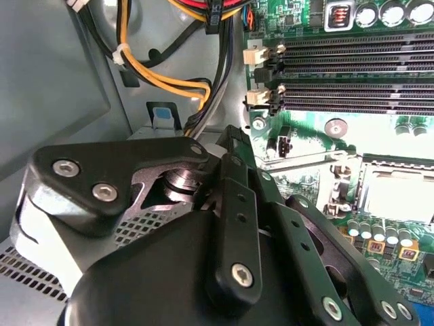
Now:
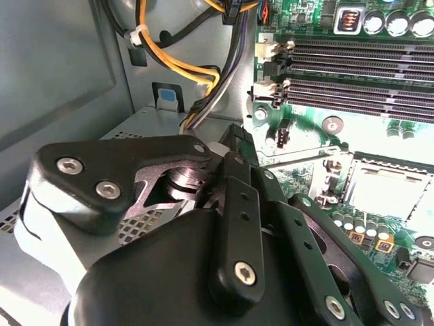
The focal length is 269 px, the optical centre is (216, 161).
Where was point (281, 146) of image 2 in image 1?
[283, 155]
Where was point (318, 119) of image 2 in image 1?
[319, 123]
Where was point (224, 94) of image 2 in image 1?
[218, 107]
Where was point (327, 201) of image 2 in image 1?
[339, 209]
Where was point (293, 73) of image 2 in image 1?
[287, 78]
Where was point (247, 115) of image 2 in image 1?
[246, 126]
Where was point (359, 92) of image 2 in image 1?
[360, 90]
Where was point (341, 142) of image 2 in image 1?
[347, 145]
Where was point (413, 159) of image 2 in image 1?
[429, 157]
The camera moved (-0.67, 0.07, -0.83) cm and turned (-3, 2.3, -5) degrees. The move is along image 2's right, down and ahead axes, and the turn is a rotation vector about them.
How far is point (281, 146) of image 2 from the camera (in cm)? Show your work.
In image 1: (283, 155)
Lens distortion: small
With the camera's turn undone = (283, 155) rotated by (3, -2.3, 5) degrees = (273, 146)
Parallax in x = 273 - 281 = -8 px, too small to triangulate
Depth by eye ≈ 16.6 cm
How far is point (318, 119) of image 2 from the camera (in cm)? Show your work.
In image 1: (319, 123)
Lens distortion: small
With the camera's turn undone = (319, 123) rotated by (3, -2.3, 5) degrees = (311, 118)
Parallax in x = 311 - 318 = -7 px, too small to triangulate
Depth by eye ≈ 15.5 cm
